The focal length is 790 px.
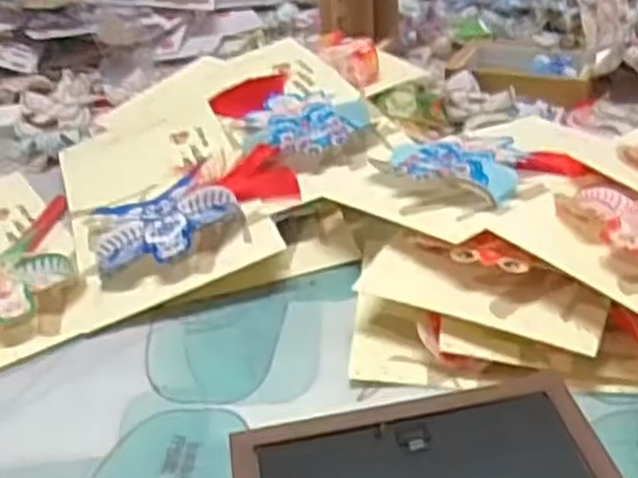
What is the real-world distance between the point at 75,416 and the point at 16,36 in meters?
0.752

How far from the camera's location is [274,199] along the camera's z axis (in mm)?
723

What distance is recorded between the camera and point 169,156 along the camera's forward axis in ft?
2.709

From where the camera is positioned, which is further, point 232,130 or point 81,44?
point 81,44

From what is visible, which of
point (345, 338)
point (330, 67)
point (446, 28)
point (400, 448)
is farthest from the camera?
point (446, 28)

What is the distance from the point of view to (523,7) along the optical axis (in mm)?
1221

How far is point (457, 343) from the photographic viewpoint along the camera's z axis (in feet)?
1.831

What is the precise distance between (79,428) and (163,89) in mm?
512

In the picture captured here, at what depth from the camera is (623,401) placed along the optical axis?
52.6 cm

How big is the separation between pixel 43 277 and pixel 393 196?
30.9 centimetres

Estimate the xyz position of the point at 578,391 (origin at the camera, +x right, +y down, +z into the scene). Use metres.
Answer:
(0.172, 0.101, 0.532)

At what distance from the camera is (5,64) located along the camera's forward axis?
1074mm

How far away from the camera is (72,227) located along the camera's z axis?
77.6 centimetres

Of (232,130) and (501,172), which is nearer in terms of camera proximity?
(501,172)

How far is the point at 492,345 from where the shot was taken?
556 mm

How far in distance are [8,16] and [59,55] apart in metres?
0.089

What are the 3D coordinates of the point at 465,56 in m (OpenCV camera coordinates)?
(0.195, -0.242, 1.045)

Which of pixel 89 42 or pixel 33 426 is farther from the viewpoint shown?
pixel 89 42

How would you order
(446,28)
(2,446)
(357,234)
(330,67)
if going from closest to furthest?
(2,446) < (357,234) < (330,67) < (446,28)

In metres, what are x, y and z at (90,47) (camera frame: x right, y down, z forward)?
(-0.343, -0.288, 1.181)

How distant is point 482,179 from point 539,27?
61.7cm

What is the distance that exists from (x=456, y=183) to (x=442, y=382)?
6.75 inches

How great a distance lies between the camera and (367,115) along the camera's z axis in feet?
2.723
